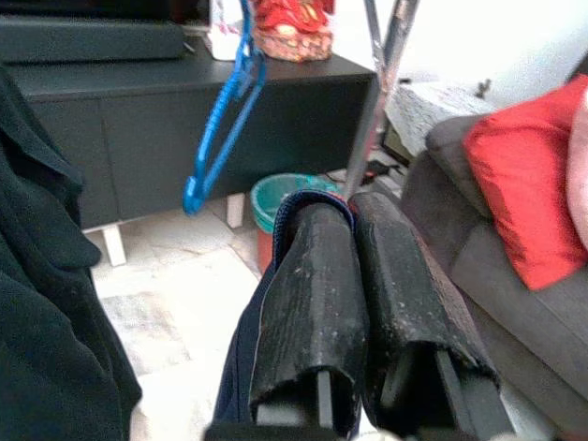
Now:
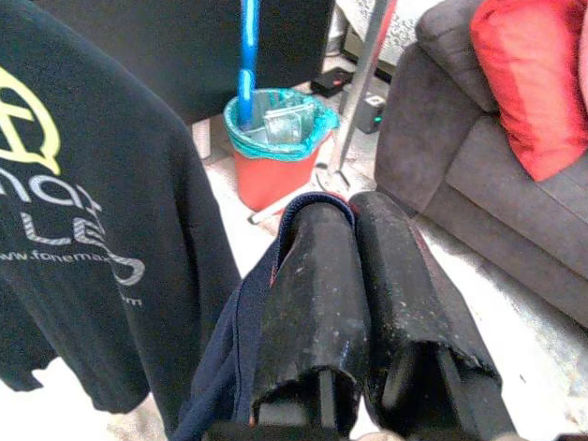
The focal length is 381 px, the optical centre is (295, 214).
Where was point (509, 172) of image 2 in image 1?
[506, 278]
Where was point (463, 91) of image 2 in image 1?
[465, 196]
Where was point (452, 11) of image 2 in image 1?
[455, 128]
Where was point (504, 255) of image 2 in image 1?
[508, 363]
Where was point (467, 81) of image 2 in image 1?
[467, 189]
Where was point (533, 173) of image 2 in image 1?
[526, 281]
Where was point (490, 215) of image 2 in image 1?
[491, 319]
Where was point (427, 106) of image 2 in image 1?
[434, 206]
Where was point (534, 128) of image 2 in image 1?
[522, 239]
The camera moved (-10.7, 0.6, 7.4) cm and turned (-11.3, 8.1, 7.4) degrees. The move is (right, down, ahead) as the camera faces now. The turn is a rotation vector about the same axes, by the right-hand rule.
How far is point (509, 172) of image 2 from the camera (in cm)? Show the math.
In image 1: (506, 278)
Lens distortion: small
Without the rotation = (506, 278) rotated by (11.3, -8.1, -7.4) degrees = (440, 178)
Disparity in x = 440 - 509 = -69 px
Pixels from centre = 440 - 295 = 145 px
Depth = (focal length * move right - pixels from centre * move ahead) / disparity = (381 * (-10.7) - 145 * 7.4) / (-69) = (-4076.7 - 1073) / (-69) = -5149.7 / (-69) = 74.6 cm
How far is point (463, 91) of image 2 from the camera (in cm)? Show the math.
In image 1: (465, 196)
Lens distortion: small
Without the rotation = (465, 196) rotated by (11.3, -8.1, -7.4) degrees = (400, 104)
Disparity in x = 400 - 463 = -63 px
Pixels from centre = 400 - 295 = 105 px
Depth = (focal length * move right - pixels from centre * move ahead) / disparity = (381 * (-10.7) - 105 * 7.4) / (-63) = (-4076.7 - 777) / (-63) = -4853.7 / (-63) = 77.0 cm
